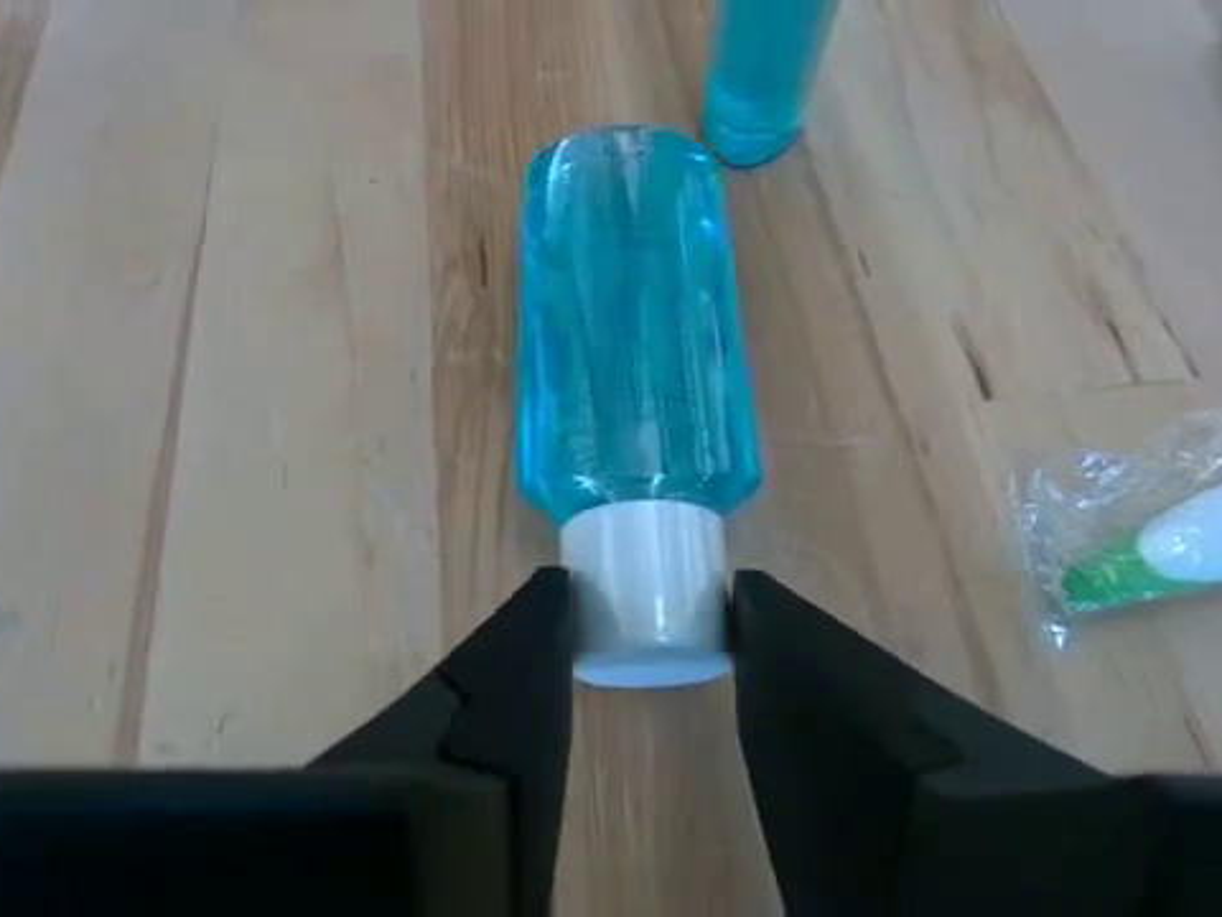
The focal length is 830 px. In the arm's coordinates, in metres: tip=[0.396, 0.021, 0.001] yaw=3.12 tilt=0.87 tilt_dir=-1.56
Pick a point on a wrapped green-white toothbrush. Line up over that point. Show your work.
Wrapped green-white toothbrush: at (1207, 520)
Where the gripper would land: (653, 601)
Offset right in the image ≈ 0.080 m
Offset up in the image ≈ 0.012 m
Image right, in the arm's axes = (cos(yaw), sin(yaw)) = (cos(3.12), sin(3.12)) = (-1.000, 0.022)
Image up, in the arm's axes = (-sin(yaw), cos(yaw)) = (-0.022, -1.000)
Move = offset right · image right + offset up · image up = 0.080 · (-1.000, 0.022) + 0.012 · (-0.022, -1.000) = (-0.080, -0.010) m
New position = tip + move = (0.396, 0.021) + (-0.080, -0.010) = (0.316, 0.011) m
Length of the move = √((-0.080)² + (-0.010)²) = 0.081 m
Lined up before the move (within 0.02 m)? 0.081 ≥ 0.02, so no
